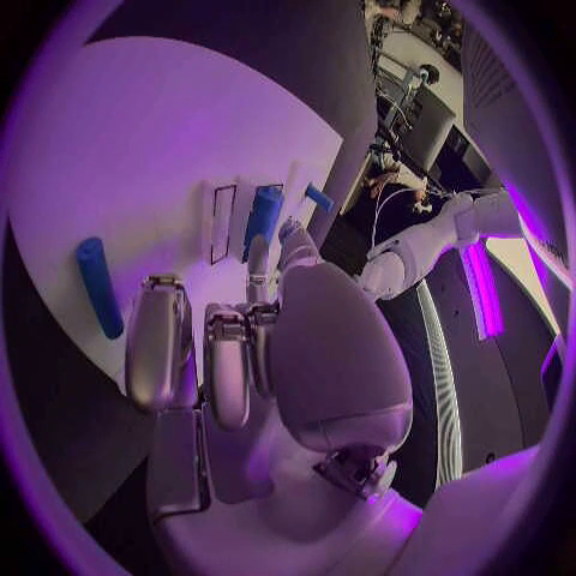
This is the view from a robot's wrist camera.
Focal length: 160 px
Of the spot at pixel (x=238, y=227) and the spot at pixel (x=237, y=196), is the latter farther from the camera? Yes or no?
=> no
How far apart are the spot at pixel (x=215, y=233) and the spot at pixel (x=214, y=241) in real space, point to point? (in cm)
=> 0.6 cm
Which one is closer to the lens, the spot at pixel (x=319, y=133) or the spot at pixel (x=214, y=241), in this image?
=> the spot at pixel (x=214, y=241)
